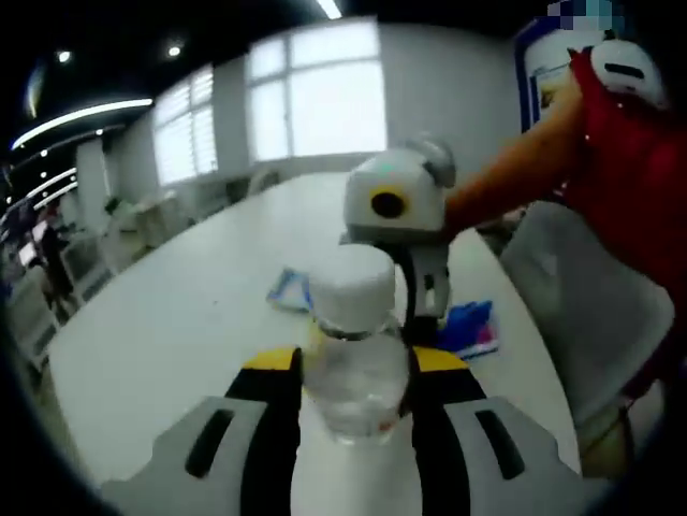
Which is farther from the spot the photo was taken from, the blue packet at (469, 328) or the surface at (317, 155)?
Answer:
the surface at (317, 155)
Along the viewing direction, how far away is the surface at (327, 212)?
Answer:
about 88.5 cm
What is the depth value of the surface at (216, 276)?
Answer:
about 48.1 cm
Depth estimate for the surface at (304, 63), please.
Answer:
about 196.8 cm
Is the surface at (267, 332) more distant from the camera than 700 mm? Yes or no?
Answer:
no
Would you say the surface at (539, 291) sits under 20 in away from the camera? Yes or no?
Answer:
yes
